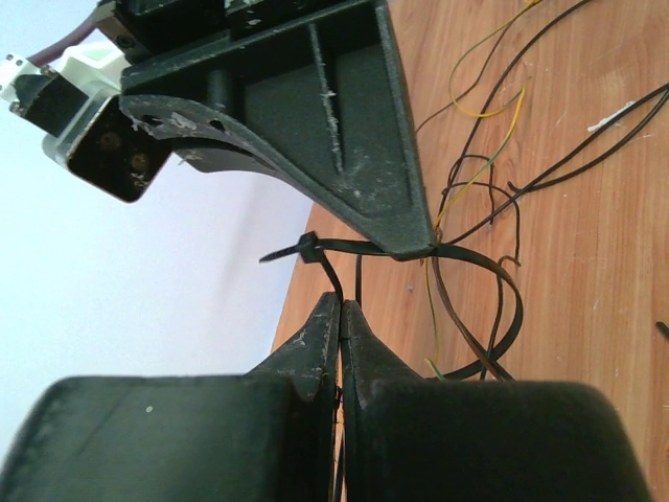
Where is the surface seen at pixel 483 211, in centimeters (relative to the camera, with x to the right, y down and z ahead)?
(10.0, -3.0, 28.6)

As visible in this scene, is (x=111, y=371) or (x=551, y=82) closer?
(x=551, y=82)

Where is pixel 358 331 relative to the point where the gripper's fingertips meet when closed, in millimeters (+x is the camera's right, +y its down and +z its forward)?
(5, 1, -43)

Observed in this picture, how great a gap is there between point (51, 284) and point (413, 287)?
38.9cm

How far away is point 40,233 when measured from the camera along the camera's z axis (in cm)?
44.0

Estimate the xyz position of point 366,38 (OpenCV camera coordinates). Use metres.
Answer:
(0.008, -0.070, 0.131)

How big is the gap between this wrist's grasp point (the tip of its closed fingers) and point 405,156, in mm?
59

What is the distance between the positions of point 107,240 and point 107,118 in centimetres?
34.4

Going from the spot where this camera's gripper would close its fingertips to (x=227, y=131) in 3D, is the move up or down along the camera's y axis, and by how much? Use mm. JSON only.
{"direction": "up", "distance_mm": 61}

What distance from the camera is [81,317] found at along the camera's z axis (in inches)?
17.62

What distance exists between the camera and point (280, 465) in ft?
0.115

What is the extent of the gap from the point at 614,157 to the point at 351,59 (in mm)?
164

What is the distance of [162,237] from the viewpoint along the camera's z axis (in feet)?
1.649

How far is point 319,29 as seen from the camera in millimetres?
129

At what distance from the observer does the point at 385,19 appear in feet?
0.395

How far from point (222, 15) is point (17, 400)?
45.6 cm

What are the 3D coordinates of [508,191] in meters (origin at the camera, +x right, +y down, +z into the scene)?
(0.112, -0.042, 0.272)

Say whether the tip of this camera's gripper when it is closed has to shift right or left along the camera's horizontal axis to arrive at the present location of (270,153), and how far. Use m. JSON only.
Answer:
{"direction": "left", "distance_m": 0.022}

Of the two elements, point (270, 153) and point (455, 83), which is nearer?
point (270, 153)

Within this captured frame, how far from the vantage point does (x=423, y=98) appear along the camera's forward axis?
419 millimetres

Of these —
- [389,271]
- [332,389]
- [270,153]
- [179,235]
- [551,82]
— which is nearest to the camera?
[332,389]

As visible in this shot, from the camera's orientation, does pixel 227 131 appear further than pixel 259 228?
No

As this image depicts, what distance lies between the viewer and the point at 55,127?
16.9cm

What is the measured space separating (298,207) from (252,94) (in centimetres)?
45.4

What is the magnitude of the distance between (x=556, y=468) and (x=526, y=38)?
360 millimetres

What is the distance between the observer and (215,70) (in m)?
0.141

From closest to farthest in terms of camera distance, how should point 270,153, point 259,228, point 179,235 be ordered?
point 270,153
point 179,235
point 259,228
